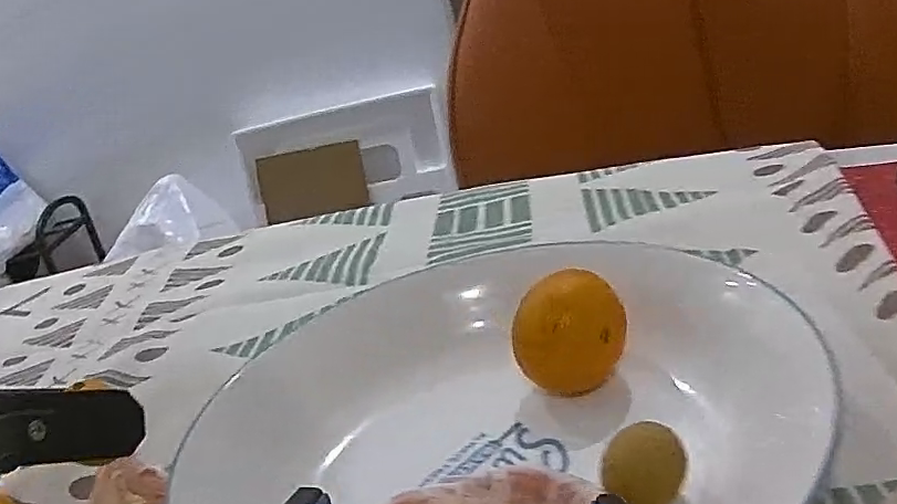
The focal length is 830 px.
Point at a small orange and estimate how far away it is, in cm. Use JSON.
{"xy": [570, 326], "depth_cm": 27.2}
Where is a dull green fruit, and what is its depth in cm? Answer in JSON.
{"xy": [643, 471], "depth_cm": 22.4}
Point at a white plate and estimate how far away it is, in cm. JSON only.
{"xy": [404, 386], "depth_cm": 31.5}
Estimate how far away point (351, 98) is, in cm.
172.7
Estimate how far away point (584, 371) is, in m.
0.278
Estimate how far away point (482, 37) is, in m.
0.659
